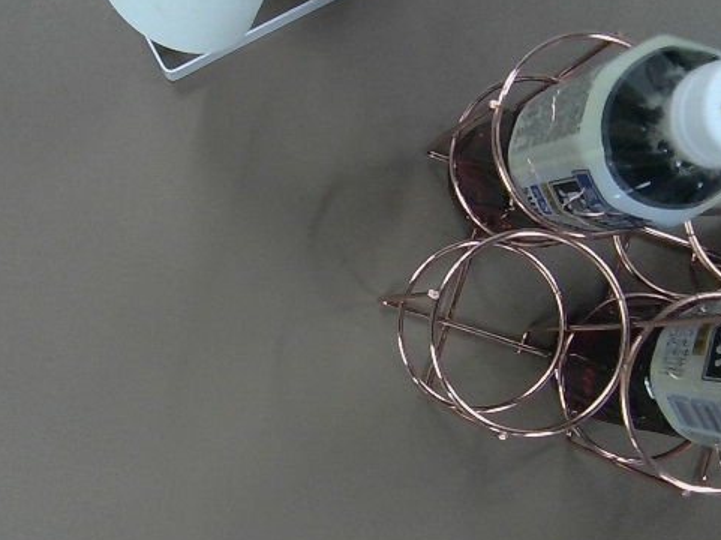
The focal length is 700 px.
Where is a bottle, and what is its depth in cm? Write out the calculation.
Location: (645, 138)
Edges: (635, 47), (635, 227)
Size in pixels = 227 − 47 = 180 px
True size ≈ 6.0 cm
Distance = focal length × true size ÷ size in pixels = 700 × 6.0 ÷ 180 = 23.3 cm
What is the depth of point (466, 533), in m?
0.404
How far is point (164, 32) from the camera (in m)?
0.293
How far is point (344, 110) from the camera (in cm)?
39.8
